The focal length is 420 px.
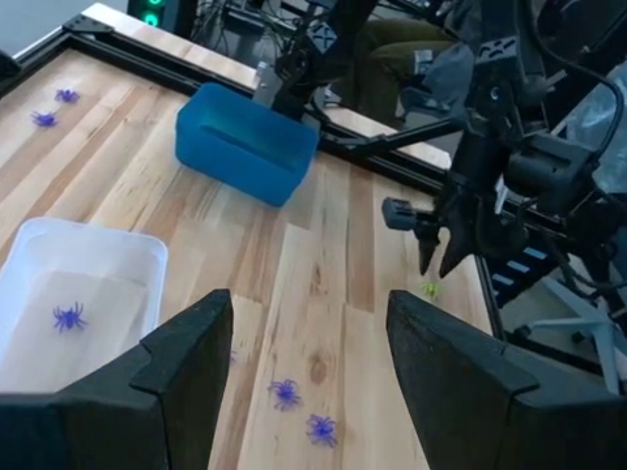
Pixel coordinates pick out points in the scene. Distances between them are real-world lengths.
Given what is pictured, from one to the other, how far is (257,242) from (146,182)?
0.161m

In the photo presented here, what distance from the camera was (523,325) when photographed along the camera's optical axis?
75.35 inches

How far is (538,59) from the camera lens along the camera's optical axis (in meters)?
0.472

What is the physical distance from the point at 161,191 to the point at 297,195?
0.656 feet

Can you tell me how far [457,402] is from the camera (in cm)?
7.5

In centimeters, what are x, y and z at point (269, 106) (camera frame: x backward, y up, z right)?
(-68.3, 20.8, -7.2)

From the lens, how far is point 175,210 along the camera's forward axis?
513 mm

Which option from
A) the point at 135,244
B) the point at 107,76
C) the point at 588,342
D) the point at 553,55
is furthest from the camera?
the point at 588,342

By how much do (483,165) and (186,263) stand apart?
35.5cm

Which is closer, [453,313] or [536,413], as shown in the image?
[536,413]

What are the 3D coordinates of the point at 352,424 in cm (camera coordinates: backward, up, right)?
(-42.4, -19.0, 3.7)

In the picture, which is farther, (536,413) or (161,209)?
(161,209)

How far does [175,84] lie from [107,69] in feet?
0.348

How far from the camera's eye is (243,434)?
0.373 metres

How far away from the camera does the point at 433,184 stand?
78.0cm

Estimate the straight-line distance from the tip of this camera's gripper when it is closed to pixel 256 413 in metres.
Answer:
0.321

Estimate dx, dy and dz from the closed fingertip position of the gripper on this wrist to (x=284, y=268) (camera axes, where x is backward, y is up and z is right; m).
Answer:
(-0.415, -0.021, -0.038)

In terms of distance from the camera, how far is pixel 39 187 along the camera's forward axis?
449 mm

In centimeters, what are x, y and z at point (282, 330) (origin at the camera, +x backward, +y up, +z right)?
(-46.4, -10.6, -3.5)

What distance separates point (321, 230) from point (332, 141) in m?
0.202

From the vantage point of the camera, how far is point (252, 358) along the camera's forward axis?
1.398 ft

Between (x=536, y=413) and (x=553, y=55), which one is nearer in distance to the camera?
(x=536, y=413)

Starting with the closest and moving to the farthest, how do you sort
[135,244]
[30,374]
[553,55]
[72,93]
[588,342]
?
1. [30,374]
2. [135,244]
3. [553,55]
4. [72,93]
5. [588,342]

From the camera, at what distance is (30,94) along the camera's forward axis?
537 millimetres

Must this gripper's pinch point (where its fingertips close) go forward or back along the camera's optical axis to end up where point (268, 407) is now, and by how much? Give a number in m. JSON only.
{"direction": "forward", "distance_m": 0.289}

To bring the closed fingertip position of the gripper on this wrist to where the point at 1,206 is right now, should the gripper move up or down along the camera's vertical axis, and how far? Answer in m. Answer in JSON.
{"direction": "up", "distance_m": 0.050}

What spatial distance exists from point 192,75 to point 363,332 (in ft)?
1.676
